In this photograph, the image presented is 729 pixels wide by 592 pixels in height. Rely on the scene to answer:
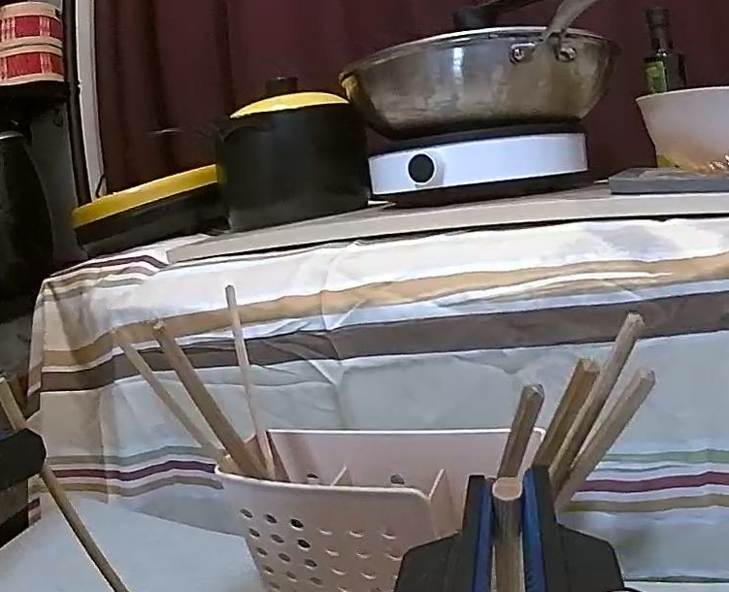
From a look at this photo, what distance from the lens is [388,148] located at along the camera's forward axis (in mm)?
624

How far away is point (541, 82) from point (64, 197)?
0.992m

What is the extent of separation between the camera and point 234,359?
1.977ft

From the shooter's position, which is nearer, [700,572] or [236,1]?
[700,572]

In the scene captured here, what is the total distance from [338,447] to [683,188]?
0.351 meters

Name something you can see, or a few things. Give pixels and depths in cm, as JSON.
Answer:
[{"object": "pale perforated utensil basket", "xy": [326, 545], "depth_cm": 30.7}]

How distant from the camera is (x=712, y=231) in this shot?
1.275ft

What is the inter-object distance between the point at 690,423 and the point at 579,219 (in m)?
0.198

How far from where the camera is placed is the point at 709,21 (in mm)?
743

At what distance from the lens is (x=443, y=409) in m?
0.492

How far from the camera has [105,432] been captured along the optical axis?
75.7cm

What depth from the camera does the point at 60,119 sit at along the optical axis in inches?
44.01

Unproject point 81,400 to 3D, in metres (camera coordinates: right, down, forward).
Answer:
(-0.435, 0.143, 0.818)

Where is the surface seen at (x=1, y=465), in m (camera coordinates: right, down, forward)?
(-0.142, 0.058, 0.189)

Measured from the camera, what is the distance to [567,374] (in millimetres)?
430

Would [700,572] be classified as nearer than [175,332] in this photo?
Yes

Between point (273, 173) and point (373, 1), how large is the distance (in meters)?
0.479

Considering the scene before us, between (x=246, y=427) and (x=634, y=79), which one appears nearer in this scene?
(x=246, y=427)
